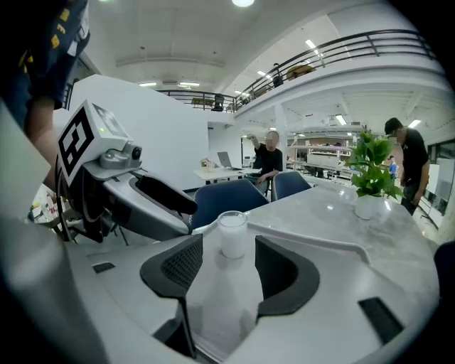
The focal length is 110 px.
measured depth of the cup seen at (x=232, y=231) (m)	0.17
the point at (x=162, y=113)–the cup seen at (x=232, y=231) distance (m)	3.02
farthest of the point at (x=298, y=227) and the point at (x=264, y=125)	point at (x=264, y=125)
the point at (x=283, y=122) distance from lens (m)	2.48
